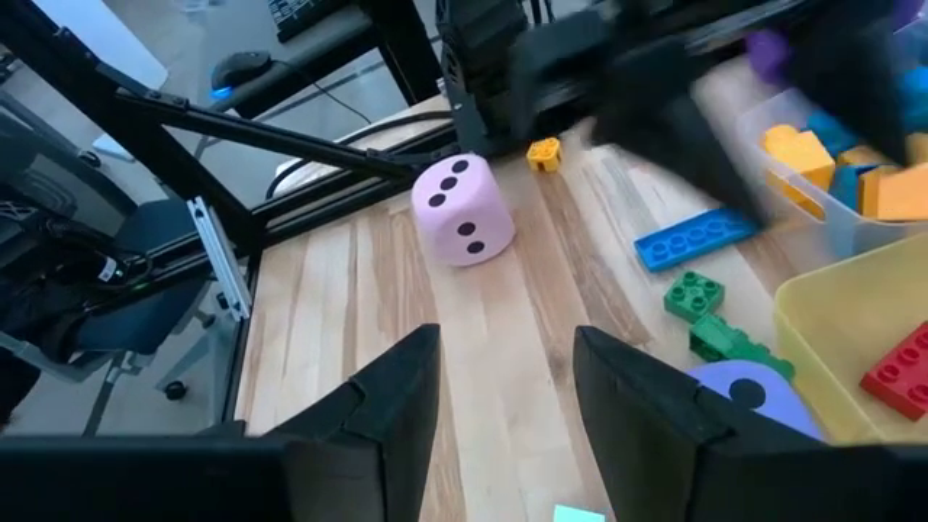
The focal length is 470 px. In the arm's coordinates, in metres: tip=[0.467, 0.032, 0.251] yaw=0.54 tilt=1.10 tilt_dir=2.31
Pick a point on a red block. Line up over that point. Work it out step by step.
Red block: at (893, 382)
Going straight down, the gripper lands: below the image
Gap right in the image ≈ 0.169 m
Gap up in the image ≈ 0.071 m
Image right, in the arm's axes = (cos(yaw), sin(yaw)) = (cos(0.54), sin(0.54)) = (0.858, 0.514)
Image up, in the arm's axes = (-sin(yaw), cos(yaw)) = (-0.514, 0.858)
Move = gap right · image right + gap up · image up = 0.169 · (0.858, 0.514) + 0.071 · (-0.514, 0.858) = (0.109, 0.148) m
Goal = tip + move = (0.467, 0.032) + (0.109, 0.148) = (0.576, 0.180) m
Length of the move = √(0.109² + 0.148²) = 0.184 m
Lined up before the move (within 0.02 m)? 0.184 ≥ 0.02, so no
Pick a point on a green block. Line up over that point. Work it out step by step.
Green block: at (693, 296)
Going straight down, the gripper lands: below the image
Gap right in the image ≈ 0.080 m
Gap up in the image ≈ 0.154 m
Image right, in the arm's axes = (cos(yaw), sin(yaw)) = (cos(0.54), sin(0.54)) = (0.858, 0.514)
Image up, in the arm's axes = (-sin(yaw), cos(yaw)) = (-0.514, 0.858)
Move = gap right · image right + gap up · image up = 0.080 · (0.858, 0.514) + 0.154 · (-0.514, 0.858) = (-0.011, 0.173) m
Goal = tip + move = (0.467, 0.032) + (-0.011, 0.173) = (0.456, 0.205) m
Length of the move = √((-0.011)² + 0.173²) = 0.173 m
Lined up before the move (within 0.02 m)? 0.173 ≥ 0.02, so no
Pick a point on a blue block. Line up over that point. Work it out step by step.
Blue block: at (717, 229)
Going straight down, the gripper lands: below the image
Gap right in the image ≈ 0.118 m
Gap up in the image ≈ 0.218 m
Image right, in the arm's axes = (cos(yaw), sin(yaw)) = (cos(0.54), sin(0.54)) = (0.858, 0.514)
Image up, in the arm's axes = (-sin(yaw), cos(yaw)) = (-0.514, 0.858)
Move = gap right · image right + gap up · image up = 0.118 · (0.858, 0.514) + 0.218 · (-0.514, 0.858) = (-0.011, 0.248) m
Goal = tip + move = (0.467, 0.032) + (-0.011, 0.248) = (0.456, 0.280) m
Length of the move = √((-0.011)² + 0.248²) = 0.248 m
Lined up before the move (within 0.02 m)? 0.248 ≥ 0.02, so no
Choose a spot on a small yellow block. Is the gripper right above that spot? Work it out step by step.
Small yellow block: at (543, 157)
Going straight down, the gripper lands: below the image
Gap right in the image ≈ -0.013 m
Gap up in the image ≈ 0.360 m
Image right, in the arm's axes = (cos(yaw), sin(yaw)) = (cos(0.54), sin(0.54)) = (0.858, 0.514)
Image up, in the arm's axes = (-sin(yaw), cos(yaw)) = (-0.514, 0.858)
Move = gap right · image right + gap up · image up = -0.013 · (0.858, 0.514) + 0.360 · (-0.514, 0.858) = (-0.196, 0.302) m
Goal = tip + move = (0.467, 0.032) + (-0.196, 0.302) = (0.271, 0.334) m
Length of the move = √((-0.196)² + 0.302²) = 0.360 m
Lined up (within 0.02 m)? 0.360 ≥ 0.02, so no
